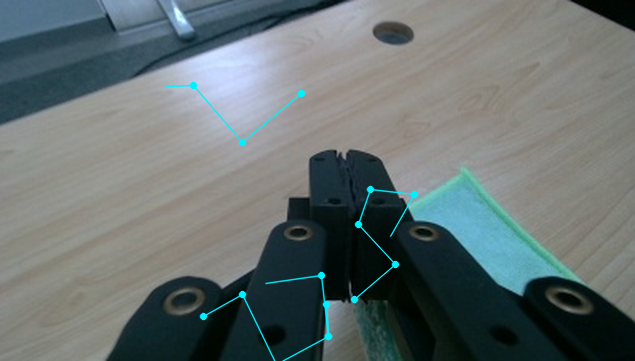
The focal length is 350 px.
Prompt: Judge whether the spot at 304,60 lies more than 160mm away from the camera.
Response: yes

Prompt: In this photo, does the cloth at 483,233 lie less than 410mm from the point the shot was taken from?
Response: yes

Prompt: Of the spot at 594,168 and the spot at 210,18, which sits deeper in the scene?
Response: The spot at 210,18 is farther.

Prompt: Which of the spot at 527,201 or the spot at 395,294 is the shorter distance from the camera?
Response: That's the spot at 395,294.

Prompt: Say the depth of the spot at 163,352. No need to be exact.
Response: It's about 50mm away.

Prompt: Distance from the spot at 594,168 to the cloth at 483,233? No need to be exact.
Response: Straight line: 133mm.

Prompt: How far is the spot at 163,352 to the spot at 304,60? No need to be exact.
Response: It comes to 366mm.

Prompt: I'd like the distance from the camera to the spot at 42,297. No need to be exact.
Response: Around 228mm.

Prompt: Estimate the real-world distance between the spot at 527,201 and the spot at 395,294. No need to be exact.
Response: Around 247mm.

